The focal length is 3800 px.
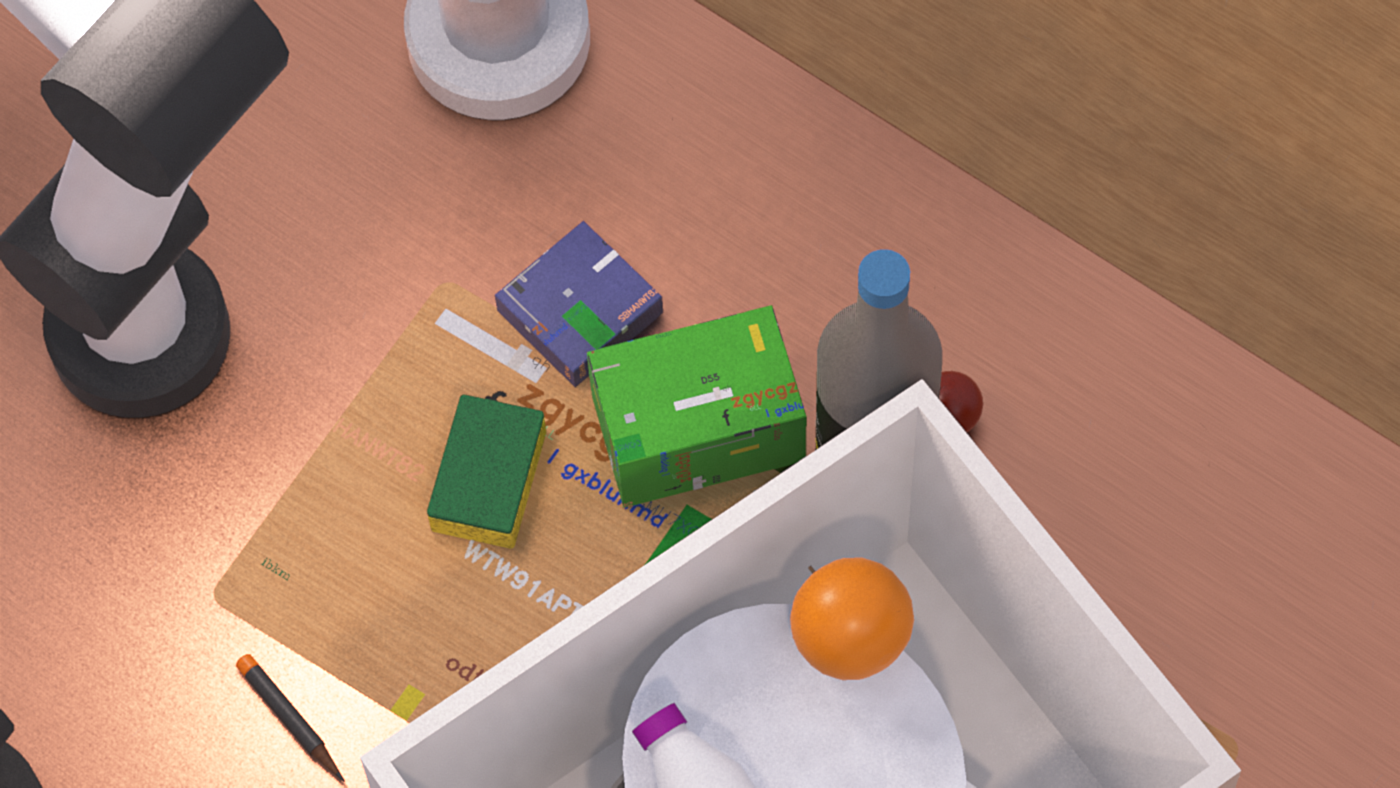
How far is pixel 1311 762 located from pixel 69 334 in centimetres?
84.5

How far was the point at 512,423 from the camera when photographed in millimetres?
2448

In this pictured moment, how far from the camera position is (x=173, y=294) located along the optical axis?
95.93 inches

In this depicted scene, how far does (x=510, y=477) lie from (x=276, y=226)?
0.847ft

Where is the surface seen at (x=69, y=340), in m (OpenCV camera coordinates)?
(-0.411, -0.035, 2.476)

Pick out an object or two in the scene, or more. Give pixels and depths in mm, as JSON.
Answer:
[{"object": "marker", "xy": [286, 712], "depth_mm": 2393}]

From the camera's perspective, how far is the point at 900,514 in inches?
93.96

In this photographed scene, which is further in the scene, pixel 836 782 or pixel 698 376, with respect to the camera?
pixel 698 376

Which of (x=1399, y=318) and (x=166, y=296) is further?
(x=1399, y=318)

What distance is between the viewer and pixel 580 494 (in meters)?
2.461

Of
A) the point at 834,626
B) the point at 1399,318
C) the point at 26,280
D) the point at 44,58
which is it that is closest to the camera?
the point at 834,626

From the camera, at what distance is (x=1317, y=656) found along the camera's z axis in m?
2.407

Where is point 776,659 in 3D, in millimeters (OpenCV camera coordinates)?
(46, 158, 2263)

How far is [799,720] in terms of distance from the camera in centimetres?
225.6

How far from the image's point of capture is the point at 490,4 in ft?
8.141

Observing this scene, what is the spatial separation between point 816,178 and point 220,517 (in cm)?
45.8

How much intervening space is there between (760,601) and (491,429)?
224mm

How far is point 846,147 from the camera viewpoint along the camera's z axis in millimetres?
2561
